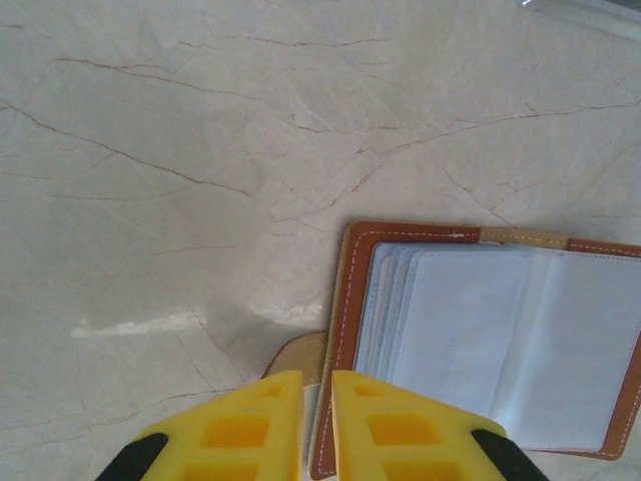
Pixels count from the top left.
### Could you estimate how far the card holder at pixel (481, 351) is from the camera? Report lengths in cm.
Around 15.4 centimetres.

### What's the spatial distance between the card holder at pixel (481, 351) and point (323, 409)? Report lengths in cm.
Around 6.6 centimetres.

### Could you check if point (418, 124) is closer to the camera than 23 centimetres? Reply YES or NO.
YES.

### What's the z-distance of point (323, 409) from the camera? Report lengths in cm.
Around 14.4 centimetres.

### what is distance of point (507, 250) to the camera
Report lengths in cm.
Around 14.9 centimetres.

### Measure how far point (507, 250) and point (519, 209) are from each other. Report lengths in cm.
Around 2.2 centimetres.

### How far from the camera would you say point (519, 209) is? Report lengths in cm.
Around 16.0 centimetres.

